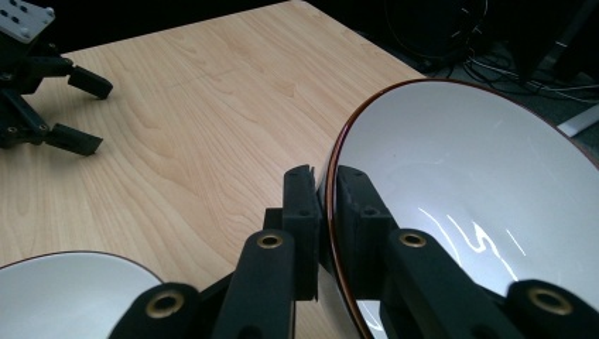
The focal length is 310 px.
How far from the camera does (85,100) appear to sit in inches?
14.31

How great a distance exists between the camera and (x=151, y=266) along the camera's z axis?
9.44 inches

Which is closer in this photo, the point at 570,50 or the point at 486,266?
the point at 486,266

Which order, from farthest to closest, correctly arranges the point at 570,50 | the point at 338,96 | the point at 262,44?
the point at 570,50 > the point at 262,44 > the point at 338,96

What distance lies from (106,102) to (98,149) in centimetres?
8.0

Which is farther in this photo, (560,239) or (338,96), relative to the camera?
(338,96)

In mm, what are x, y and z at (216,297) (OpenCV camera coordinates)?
(-17, 27, 64)

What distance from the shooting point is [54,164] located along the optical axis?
0.300 meters

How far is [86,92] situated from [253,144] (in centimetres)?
22.6

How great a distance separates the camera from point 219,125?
13.72 inches

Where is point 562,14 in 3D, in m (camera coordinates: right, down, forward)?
(1.366, -0.799, 1.582)

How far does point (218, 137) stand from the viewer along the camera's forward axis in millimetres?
335

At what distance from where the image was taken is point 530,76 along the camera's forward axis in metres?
1.783

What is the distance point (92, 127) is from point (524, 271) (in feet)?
1.315

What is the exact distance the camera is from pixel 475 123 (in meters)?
0.173

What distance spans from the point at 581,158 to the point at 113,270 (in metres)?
0.242

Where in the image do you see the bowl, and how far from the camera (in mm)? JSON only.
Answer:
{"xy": [466, 205], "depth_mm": 181}

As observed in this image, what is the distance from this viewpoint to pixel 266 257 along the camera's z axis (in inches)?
2.53
